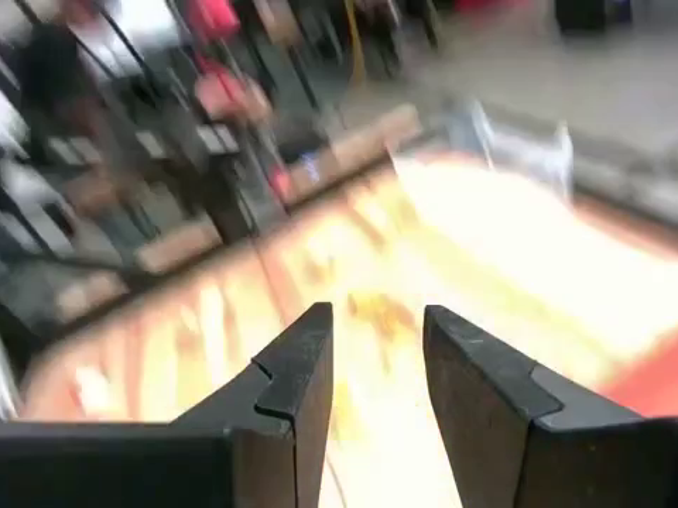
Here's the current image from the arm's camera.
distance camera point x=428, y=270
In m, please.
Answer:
The range from the camera to point x=428, y=270 is 0.41 meters.
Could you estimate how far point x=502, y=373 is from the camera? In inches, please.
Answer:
Relative to the camera, point x=502, y=373 sits at a depth of 3 inches.
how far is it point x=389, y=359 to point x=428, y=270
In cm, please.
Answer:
Point x=428, y=270 lies at a distance from point x=389, y=359 of about 10 centimeters.
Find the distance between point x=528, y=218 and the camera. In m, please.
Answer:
Relative to the camera, point x=528, y=218 sits at a depth of 0.41 meters.
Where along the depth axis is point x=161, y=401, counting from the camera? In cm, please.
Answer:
The distance between the lens and point x=161, y=401 is 42 centimeters.
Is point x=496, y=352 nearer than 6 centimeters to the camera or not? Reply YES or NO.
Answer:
NO
